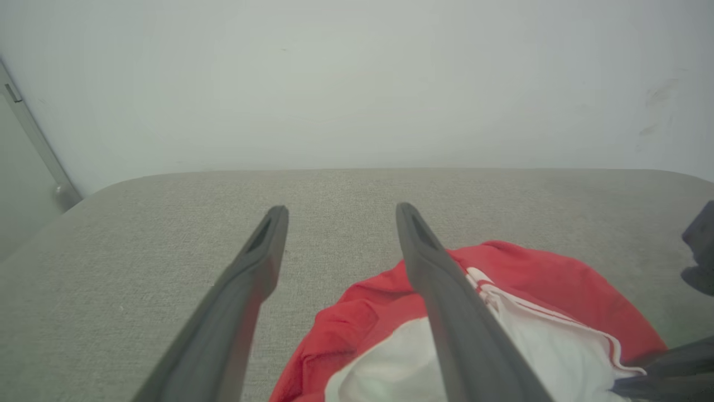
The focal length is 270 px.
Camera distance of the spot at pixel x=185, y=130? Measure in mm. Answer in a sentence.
The spot at pixel x=185, y=130 is at a depth of 573 millimetres.
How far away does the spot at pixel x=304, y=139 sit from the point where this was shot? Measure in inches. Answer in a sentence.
Seen from the camera, the spot at pixel x=304, y=139 lies at a depth of 23.6 inches.
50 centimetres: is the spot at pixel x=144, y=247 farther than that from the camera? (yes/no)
No
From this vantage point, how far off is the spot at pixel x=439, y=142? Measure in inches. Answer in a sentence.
The spot at pixel x=439, y=142 lies at roughly 24.4 inches from the camera.
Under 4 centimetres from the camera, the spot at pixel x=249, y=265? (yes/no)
No
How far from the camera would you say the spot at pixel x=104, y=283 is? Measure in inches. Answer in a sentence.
The estimated depth of the spot at pixel x=104, y=283 from the camera is 9.6 inches.
